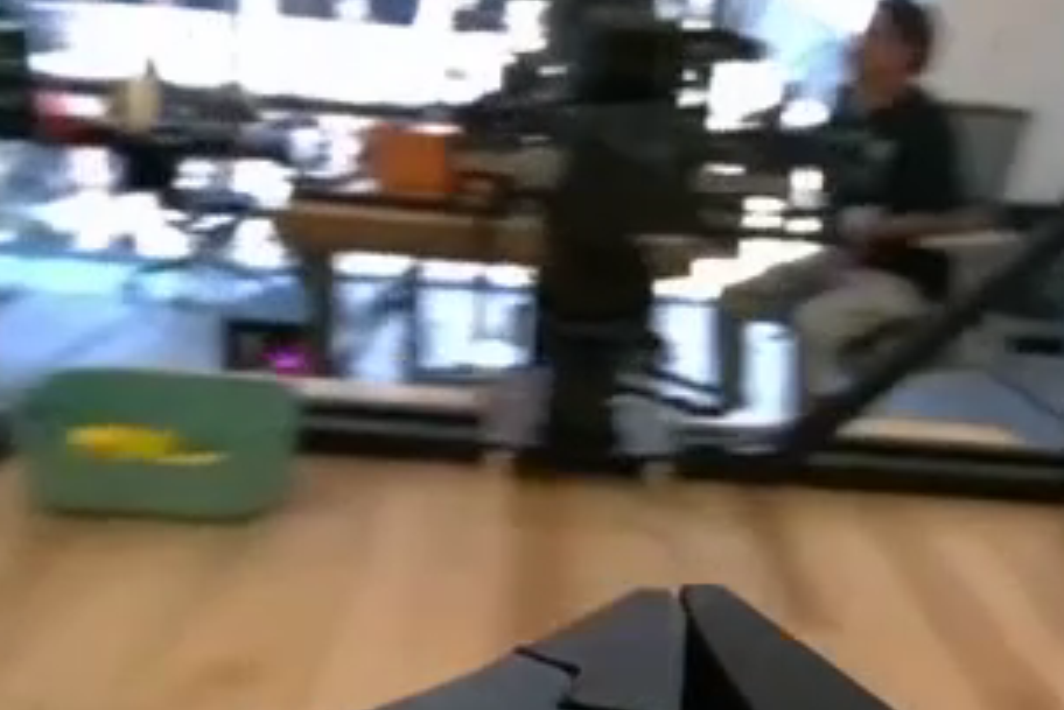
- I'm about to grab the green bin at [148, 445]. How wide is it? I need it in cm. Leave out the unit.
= 14.9
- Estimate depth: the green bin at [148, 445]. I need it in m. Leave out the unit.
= 0.670
